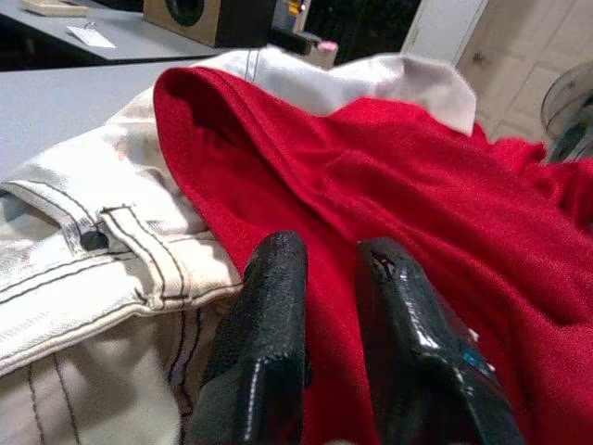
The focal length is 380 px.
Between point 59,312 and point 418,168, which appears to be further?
point 418,168

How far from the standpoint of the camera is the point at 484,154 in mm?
195

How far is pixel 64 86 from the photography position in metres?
0.444

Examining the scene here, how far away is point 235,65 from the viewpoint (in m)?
0.254

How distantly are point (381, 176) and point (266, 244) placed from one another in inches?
3.70

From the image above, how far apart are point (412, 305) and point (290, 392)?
2.6 centimetres

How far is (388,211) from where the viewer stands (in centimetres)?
15.8

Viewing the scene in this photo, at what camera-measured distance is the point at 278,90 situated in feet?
0.837

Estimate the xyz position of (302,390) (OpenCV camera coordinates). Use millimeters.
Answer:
(0, 28, 63)

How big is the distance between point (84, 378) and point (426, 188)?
15.0 cm

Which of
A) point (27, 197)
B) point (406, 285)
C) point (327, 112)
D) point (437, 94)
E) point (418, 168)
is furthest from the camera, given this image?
point (437, 94)

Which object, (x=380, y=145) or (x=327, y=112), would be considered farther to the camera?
(x=327, y=112)

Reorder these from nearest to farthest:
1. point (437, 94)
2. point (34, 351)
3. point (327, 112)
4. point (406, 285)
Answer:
point (406, 285) < point (34, 351) < point (327, 112) < point (437, 94)

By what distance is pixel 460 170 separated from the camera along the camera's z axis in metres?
0.191

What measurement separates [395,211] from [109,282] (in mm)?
111

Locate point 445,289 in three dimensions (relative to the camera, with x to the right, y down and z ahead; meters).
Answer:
(0.049, 0.023, 0.129)

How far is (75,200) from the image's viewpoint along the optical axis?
139 millimetres

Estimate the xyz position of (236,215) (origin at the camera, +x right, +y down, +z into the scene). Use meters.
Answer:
(-0.026, -0.003, 0.151)

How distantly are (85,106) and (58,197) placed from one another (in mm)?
341

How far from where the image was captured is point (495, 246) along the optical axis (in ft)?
0.456

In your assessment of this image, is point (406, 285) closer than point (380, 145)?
Yes

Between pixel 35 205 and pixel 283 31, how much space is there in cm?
103.3

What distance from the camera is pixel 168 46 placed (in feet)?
2.459
